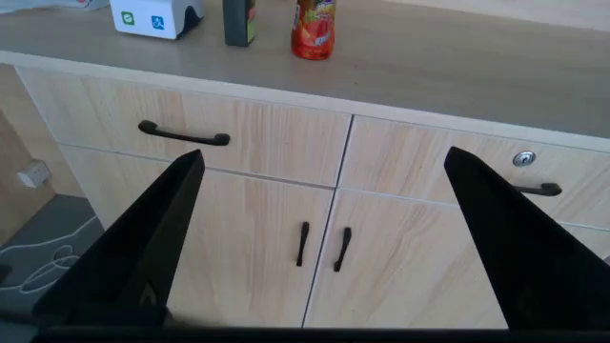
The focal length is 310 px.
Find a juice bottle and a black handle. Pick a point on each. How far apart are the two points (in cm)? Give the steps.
Juice bottle: pixel (315, 15), depth: about 39.6 cm
Black handle: pixel (147, 127), depth: about 43.4 cm
Difference across the image: about 27.0 cm
Depth difference = 43.4 - 39.6 = 3.8 cm
Distance = sqrt(difference across the image^2 + depth difference^2) = sqrt(27.0^2 + 3.8^2) = 27.3 cm
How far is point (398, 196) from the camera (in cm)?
47.0
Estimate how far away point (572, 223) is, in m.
0.473
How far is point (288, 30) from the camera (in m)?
0.519
